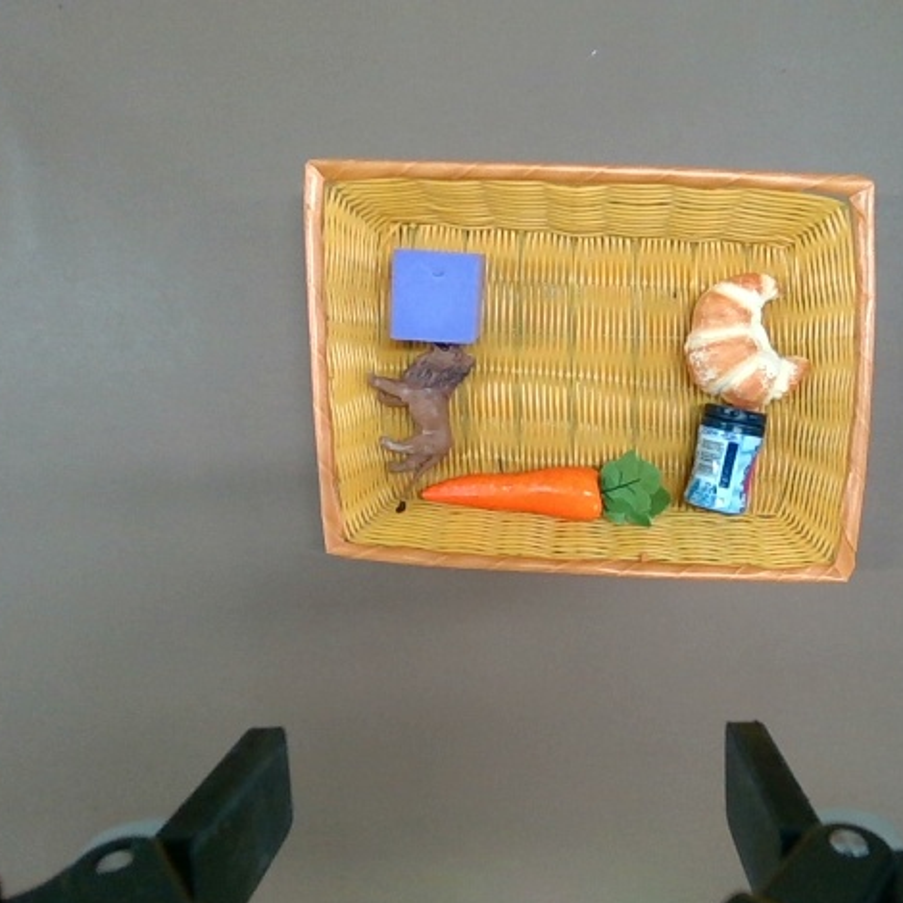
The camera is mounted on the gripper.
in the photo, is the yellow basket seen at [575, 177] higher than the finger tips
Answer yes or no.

yes

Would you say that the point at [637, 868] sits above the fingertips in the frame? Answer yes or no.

no

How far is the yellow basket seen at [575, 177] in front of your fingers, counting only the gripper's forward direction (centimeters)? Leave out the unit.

36.8

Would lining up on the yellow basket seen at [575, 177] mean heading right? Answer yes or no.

yes

